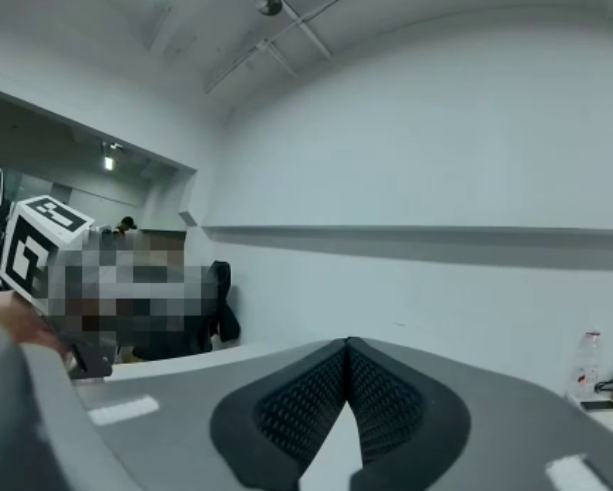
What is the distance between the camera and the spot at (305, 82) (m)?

1.56 m

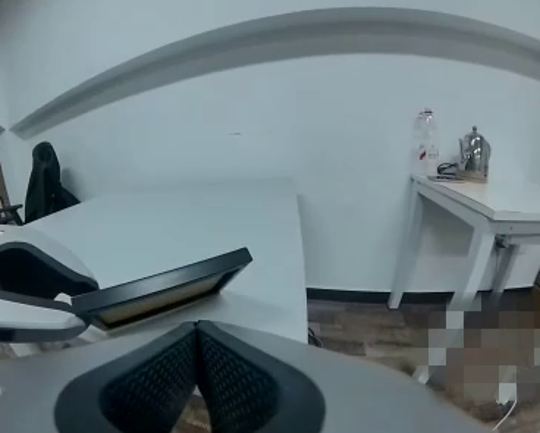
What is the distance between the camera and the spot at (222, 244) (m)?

0.42 m

